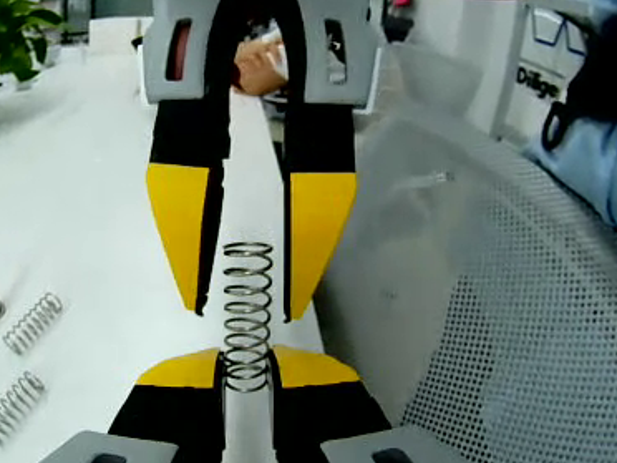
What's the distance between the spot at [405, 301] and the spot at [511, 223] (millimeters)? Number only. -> 91
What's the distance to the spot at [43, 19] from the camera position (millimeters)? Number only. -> 383
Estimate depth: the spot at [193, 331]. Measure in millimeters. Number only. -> 226
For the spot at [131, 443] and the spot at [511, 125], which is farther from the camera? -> spot at [511, 125]
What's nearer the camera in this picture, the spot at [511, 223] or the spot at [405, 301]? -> spot at [511, 223]
